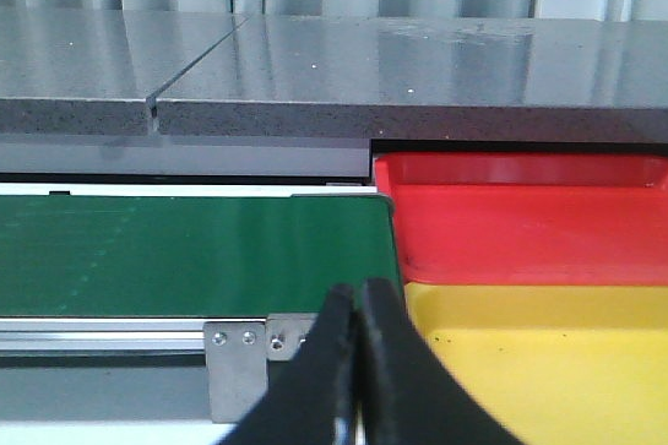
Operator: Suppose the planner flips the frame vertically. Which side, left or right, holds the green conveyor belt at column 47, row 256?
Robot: left
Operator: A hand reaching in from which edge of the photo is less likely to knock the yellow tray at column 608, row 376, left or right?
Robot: left
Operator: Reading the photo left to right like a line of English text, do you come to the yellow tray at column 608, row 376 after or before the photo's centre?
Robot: after
